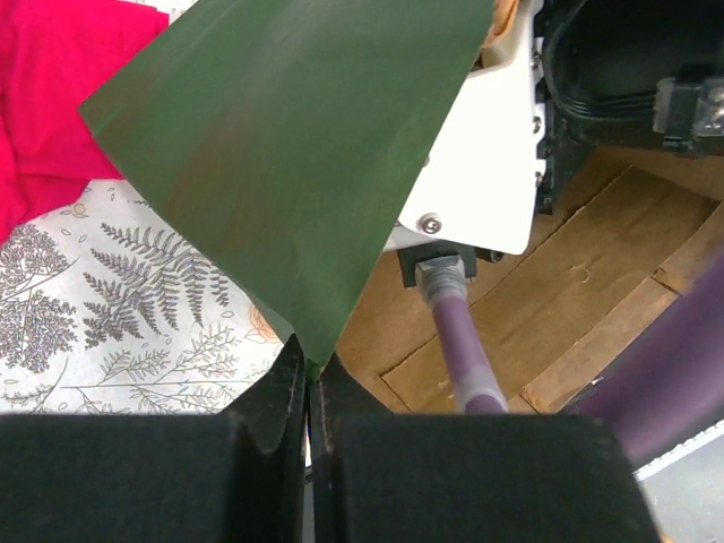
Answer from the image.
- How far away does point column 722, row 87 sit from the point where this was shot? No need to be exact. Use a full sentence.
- The picture puts point column 722, row 87 at a depth of 14 cm.
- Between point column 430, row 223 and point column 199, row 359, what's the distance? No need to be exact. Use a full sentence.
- The distance separating point column 430, row 223 and point column 199, row 359 is roughly 27 cm.
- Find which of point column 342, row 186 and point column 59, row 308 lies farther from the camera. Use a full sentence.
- Of point column 342, row 186 and point column 59, row 308, the more distant from the viewpoint is point column 59, row 308.
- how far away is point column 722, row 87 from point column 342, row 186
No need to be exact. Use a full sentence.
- A string stretched from point column 342, row 186 to point column 722, row 87 would measure 10 cm.
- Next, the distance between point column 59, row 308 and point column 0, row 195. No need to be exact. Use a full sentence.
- The vector from point column 59, row 308 to point column 0, row 195 has a length of 8 cm.
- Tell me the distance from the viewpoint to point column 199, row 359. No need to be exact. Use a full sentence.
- In camera coordinates, point column 199, row 359 has a depth of 34 cm.
